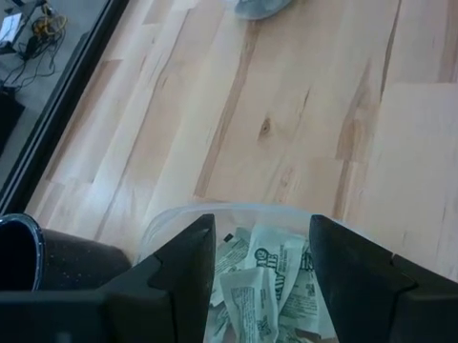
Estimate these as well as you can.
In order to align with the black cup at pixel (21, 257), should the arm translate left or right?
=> left
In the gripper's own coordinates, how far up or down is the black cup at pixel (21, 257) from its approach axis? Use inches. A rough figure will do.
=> down 3
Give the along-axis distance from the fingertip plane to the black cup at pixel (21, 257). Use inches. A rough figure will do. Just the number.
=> 4
